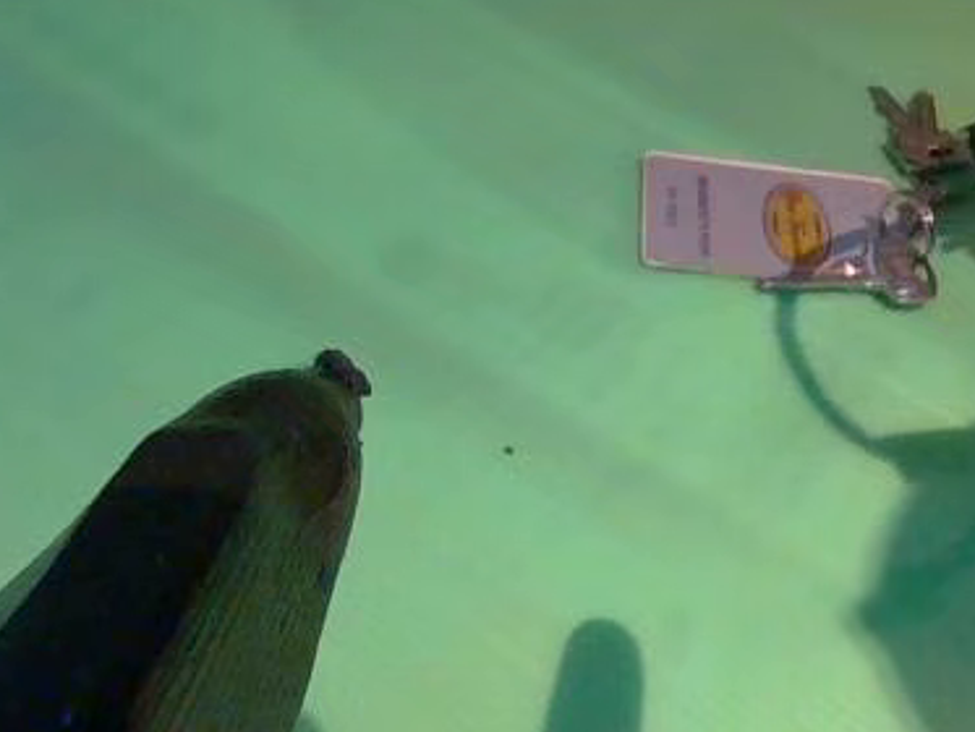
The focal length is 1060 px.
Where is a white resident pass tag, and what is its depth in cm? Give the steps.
Position in the image: (733, 218)
Endpoints: (644, 208), (862, 231)
Size in pixels = sqrt((862 - 644)**2 + (231 - 208)**2) = 219 px
Physical size ~ 6.9 cm
Depth = focal length * physical size / size in pixels = 1060 * 6.9 / 219 = 33.4 cm
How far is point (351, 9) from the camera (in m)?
0.382
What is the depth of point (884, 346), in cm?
30.3
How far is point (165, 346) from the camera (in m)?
0.268
